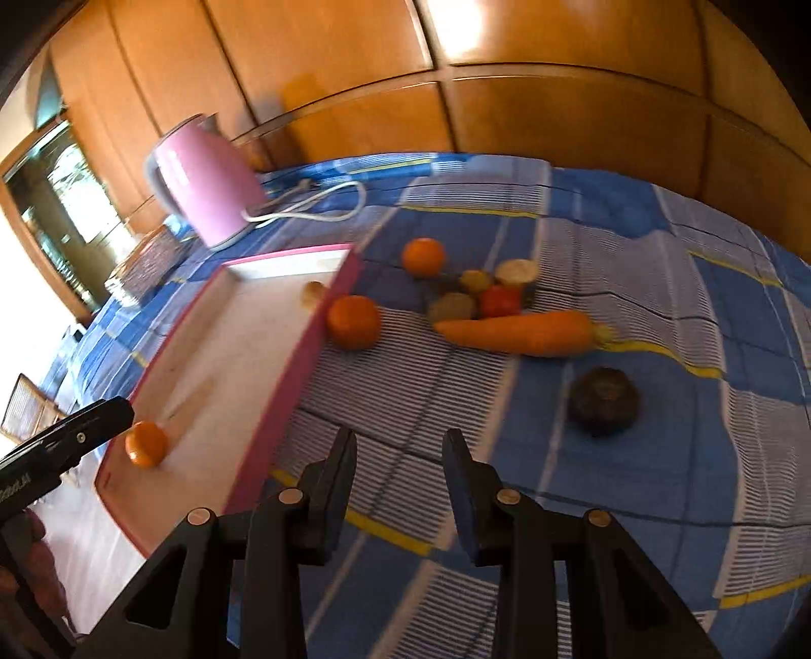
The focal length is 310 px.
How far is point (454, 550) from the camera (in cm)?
12.9
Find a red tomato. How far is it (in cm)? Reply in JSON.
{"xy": [500, 300], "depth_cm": 20.3}
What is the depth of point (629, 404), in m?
0.132
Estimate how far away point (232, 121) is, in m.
0.456
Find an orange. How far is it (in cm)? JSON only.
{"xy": [353, 317], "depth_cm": 20.9}
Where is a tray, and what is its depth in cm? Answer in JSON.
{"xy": [223, 383], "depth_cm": 23.8}
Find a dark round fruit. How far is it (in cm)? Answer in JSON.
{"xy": [603, 401], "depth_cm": 13.8}
